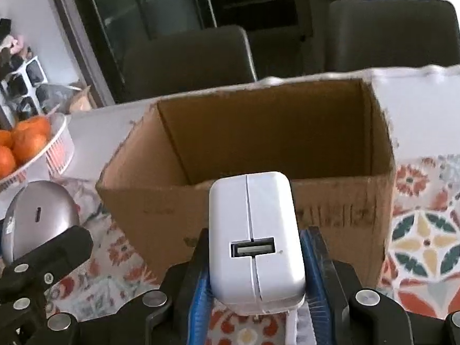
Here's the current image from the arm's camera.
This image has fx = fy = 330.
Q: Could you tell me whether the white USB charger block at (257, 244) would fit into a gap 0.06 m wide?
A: Yes.
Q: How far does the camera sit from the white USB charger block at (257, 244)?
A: Approximately 9.5 cm.
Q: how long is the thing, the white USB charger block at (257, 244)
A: Approximately 4.6 cm.
